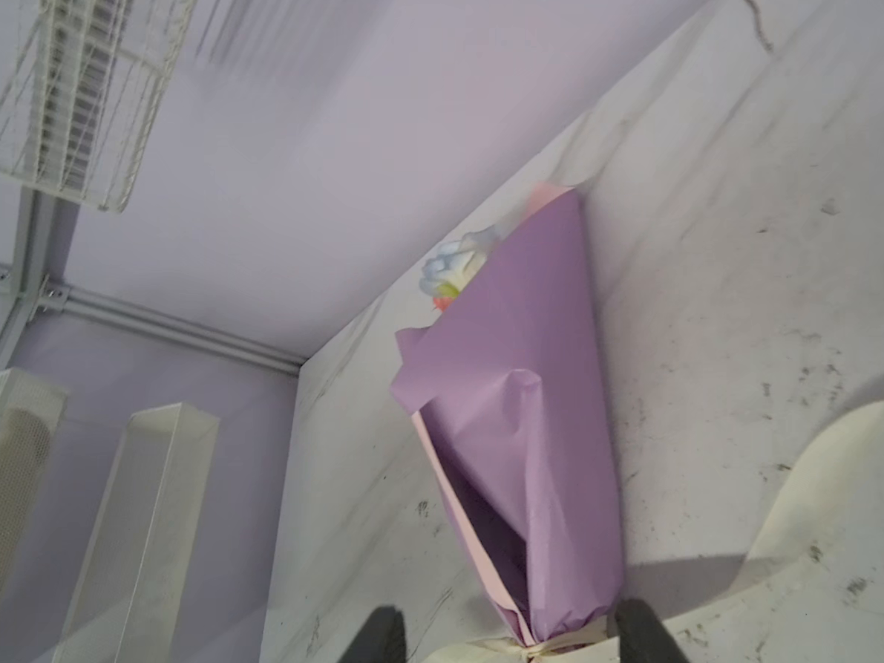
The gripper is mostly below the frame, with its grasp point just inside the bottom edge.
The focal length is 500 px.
(1) Is the wrapping paper located at column 500, row 396 less than 20 inches away from the gripper tips or not?
Solution: Yep.
